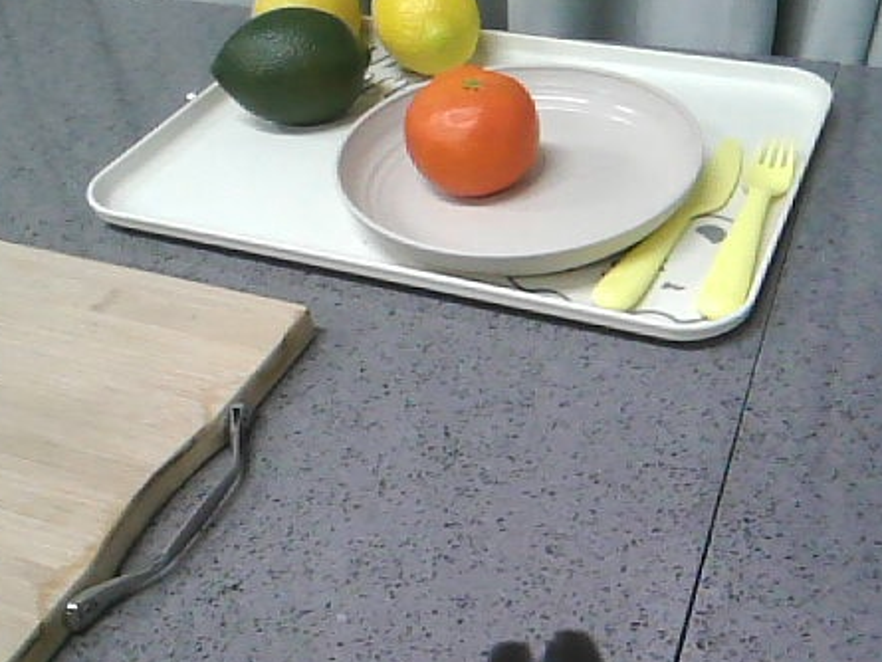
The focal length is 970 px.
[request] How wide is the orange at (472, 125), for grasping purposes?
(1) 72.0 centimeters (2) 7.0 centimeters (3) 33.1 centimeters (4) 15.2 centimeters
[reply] (2) 7.0 centimeters
